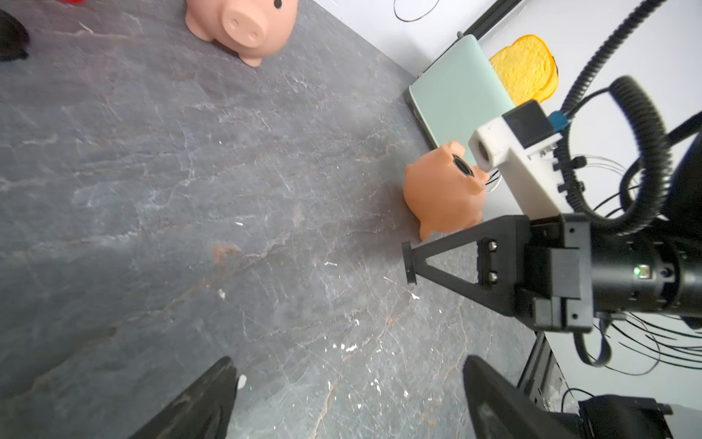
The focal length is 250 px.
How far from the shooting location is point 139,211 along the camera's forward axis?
155mm

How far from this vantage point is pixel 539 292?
0.504ft

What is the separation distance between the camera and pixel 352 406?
0.659 feet

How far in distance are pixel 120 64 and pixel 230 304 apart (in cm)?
18.5

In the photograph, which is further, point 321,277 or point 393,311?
point 393,311

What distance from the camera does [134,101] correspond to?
0.585 ft

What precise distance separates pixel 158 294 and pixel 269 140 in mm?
162

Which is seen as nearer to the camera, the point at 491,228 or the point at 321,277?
the point at 491,228

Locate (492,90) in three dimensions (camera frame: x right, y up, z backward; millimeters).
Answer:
(272, 232, -463)

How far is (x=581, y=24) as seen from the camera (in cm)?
53.7

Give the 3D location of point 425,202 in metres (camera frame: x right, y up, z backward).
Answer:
(0.108, 0.026, -0.345)

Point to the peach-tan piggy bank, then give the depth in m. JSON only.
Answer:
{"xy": [441, 194], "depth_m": 0.325}

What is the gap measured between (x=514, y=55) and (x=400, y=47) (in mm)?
295

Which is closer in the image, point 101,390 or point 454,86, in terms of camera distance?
point 101,390

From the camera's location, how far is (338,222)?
0.890ft

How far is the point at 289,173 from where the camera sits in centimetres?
25.2

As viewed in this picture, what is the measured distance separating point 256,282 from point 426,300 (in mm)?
231

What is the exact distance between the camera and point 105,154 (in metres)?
0.15
